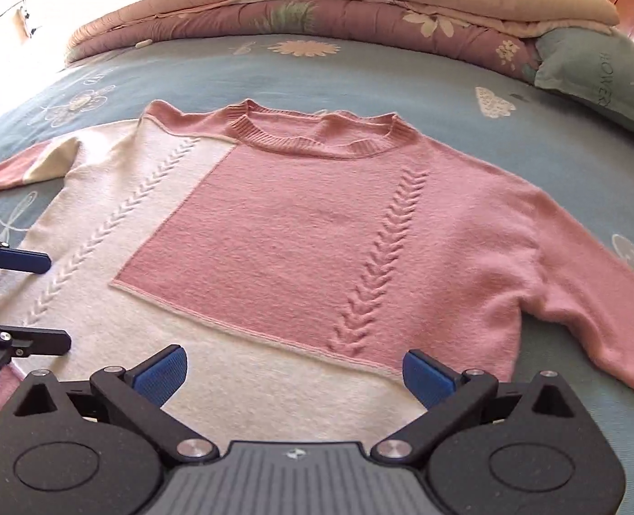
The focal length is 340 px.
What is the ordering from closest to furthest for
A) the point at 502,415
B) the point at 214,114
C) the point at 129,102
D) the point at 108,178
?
the point at 502,415 → the point at 108,178 → the point at 214,114 → the point at 129,102

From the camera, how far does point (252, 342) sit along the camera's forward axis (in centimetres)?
18.8

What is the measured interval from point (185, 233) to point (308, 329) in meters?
0.13

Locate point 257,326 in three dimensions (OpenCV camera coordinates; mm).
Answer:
(-35, 41, 195)

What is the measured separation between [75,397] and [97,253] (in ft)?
0.68

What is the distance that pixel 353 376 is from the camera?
0.17 meters

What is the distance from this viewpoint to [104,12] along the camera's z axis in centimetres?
83.7

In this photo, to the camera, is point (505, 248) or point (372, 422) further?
point (505, 248)

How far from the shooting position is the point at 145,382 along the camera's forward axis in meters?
0.09

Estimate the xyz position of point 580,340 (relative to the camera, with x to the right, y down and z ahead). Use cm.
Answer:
(19.1, 5.6, 18.3)

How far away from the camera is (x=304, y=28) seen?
700 millimetres

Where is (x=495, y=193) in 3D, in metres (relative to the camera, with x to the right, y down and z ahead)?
(0.160, -0.059, 0.271)

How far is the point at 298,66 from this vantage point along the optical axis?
1.728ft

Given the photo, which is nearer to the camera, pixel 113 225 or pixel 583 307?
pixel 583 307

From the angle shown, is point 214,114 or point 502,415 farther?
point 214,114

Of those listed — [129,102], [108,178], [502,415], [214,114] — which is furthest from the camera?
[129,102]

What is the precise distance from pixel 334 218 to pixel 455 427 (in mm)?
205

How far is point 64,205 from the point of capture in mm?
272

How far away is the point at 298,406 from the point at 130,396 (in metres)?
0.11

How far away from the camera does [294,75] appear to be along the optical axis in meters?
0.49

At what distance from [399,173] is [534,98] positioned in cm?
45.9

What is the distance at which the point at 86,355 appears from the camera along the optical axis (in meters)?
0.18

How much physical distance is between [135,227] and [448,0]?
2.568ft
